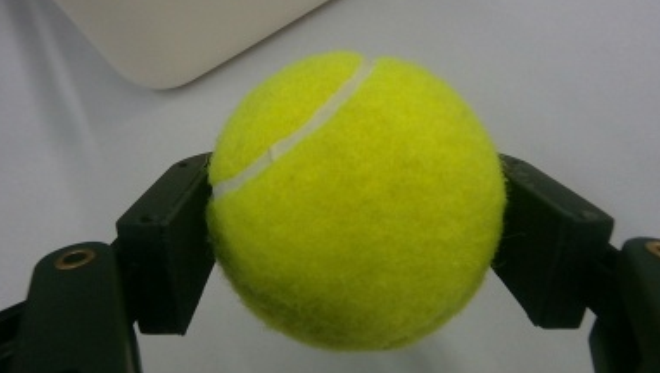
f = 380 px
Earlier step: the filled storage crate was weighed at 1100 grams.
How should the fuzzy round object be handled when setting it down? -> Lower it gently and let go slowly so that it doesn't roll away.
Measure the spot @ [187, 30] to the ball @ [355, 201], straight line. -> roughly 16.7 centimeters
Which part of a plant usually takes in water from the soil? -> The roots
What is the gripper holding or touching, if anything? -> A yellow-green tennis ball
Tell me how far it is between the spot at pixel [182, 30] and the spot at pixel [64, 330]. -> The distance is about 17.4 centimeters.
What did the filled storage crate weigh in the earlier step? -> 1100 grams
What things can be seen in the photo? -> A tennis ball, black gripper fingers, and part of an off-white object with a rounded corner on a pale surface.
